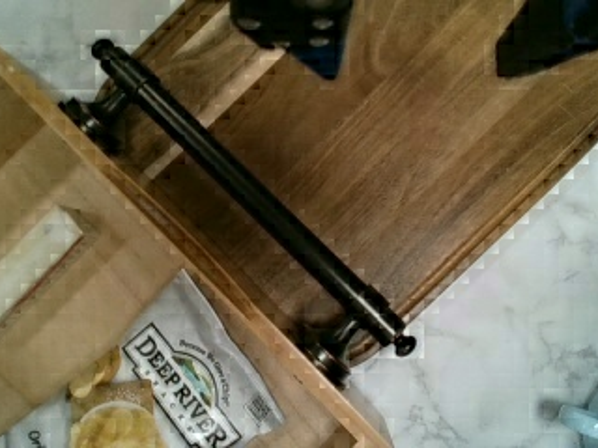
Input: Estimate the distance from the camera to the brown board at pixel (443, 159). No need to be exact.
Output: 45 cm.
Input: Give me the depth of the small white block at pixel (14, 275). No need to be exact.
Output: 41 cm.
Input: How far off is the chips bag at pixel (172, 392) from whoever took this picture? No need to be exact.
Output: 40 cm.
Input: Tell me which of point (494, 396) and point (124, 198) is more distant from the lens.
Output: Point (494, 396).
Input: what is distance of the light-wood drawer at pixel (14, 187) to the camera
No need to be exact.
Output: 46 cm.
Input: How far would I have to move to get from the chips bag at pixel (172, 392) to the light-wood drawer at pixel (14, 187) in a straight line? No need to be exact.
Output: 21 cm.
